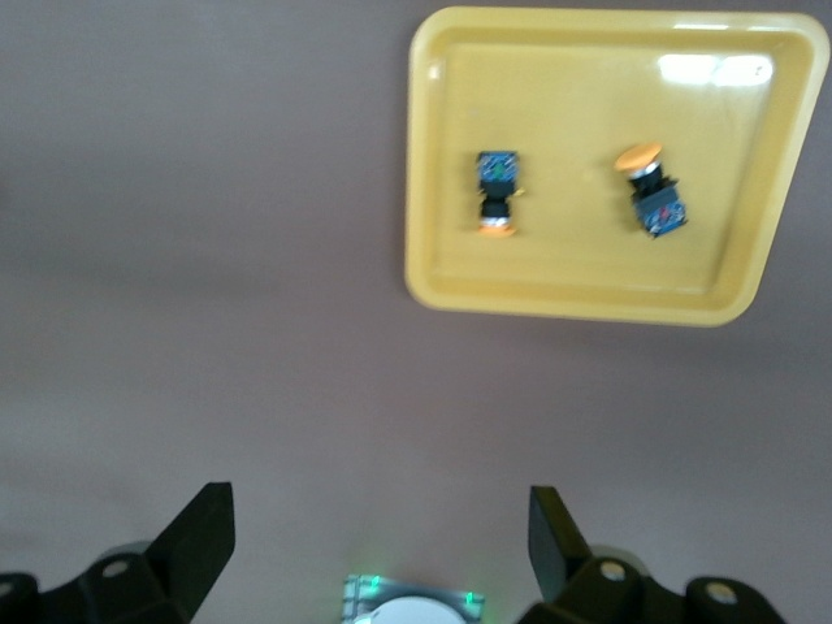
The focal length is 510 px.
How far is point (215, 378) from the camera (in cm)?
59.3
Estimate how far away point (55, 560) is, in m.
0.740
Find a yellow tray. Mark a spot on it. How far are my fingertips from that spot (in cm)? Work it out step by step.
Where the fingertips would meet: pixel (386, 497), depth ~ 16.4 cm
Yellow tray: pixel (553, 85), depth ~ 44.5 cm
Forward = object depth - fingertip depth = 44.5 - 16.4 = 28.1 cm
Right of the fingertips ~ 13.0 cm
Down from the fingertips ~ -26.4 cm
Straight-line distance = sqrt(forward**2 + right**2 + down**2) = sqrt(28.1**2 + 13.0**2 + (-26.4)**2) = 40.7 cm
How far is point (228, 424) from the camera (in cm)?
61.6
